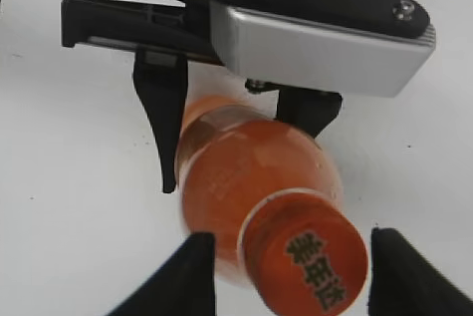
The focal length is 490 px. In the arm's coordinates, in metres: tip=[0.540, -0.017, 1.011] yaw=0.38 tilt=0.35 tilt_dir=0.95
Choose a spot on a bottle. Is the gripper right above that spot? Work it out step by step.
Bottle: pixel (260, 186)
Spot straight below the gripper: (296, 270)
Gap right in the picture: about -0.004 m
Gap up in the picture: about 0.017 m
Picture right, in the arm's axes = (cos(yaw), sin(yaw)) = (cos(0.38), sin(0.38)) = (0.929, 0.371)
Picture up, in the arm's axes = (-sin(yaw), cos(yaw)) = (-0.371, 0.929)
Move = gap right * picture right + gap up * picture up = -0.004 * (0.929, 0.371) + 0.017 * (-0.371, 0.929) = (-0.010, 0.014) m
Goal = tip + move = (0.540, -0.017) + (-0.010, 0.014) = (0.530, -0.003) m
Length of the move = sqrt((-0.010)^2 + 0.014^2) = 0.017 m
Lined up (within 0.02 m)? 0.017 < 0.02, so yes
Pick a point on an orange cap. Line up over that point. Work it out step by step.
Orange cap: pixel (304, 251)
Spot straight below the gripper: (296, 270)
Gap right in the picture: about -0.001 m
Gap up in the picture: about 0.008 m
Picture right, in the arm's axes = (cos(yaw), sin(yaw)) = (cos(0.38), sin(0.38)) = (0.929, 0.371)
Picture up, in the arm's axes = (-sin(yaw), cos(yaw)) = (-0.371, 0.929)
Move = gap right * picture right + gap up * picture up = -0.001 * (0.929, 0.371) + 0.008 * (-0.371, 0.929) = (-0.004, 0.007) m
Goal = tip + move = (0.540, -0.017) + (-0.004, 0.007) = (0.536, -0.010) m
Length of the move = sqrt((-0.004)^2 + 0.007^2) = 0.008 m
Lined up to begin with (within 0.02 m)? 0.008 < 0.02, so yes
